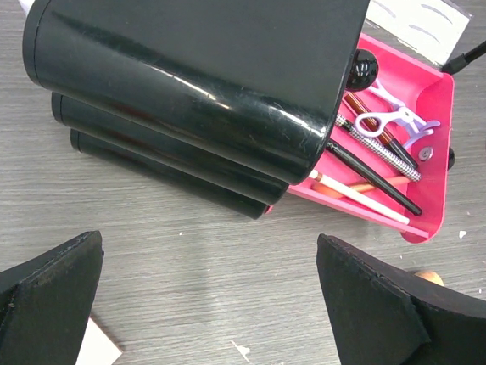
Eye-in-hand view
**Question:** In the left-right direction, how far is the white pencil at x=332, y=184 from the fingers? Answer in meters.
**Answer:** Around 0.104 m right.

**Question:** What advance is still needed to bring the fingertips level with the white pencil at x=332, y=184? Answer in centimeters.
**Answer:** It's 12.8 cm.

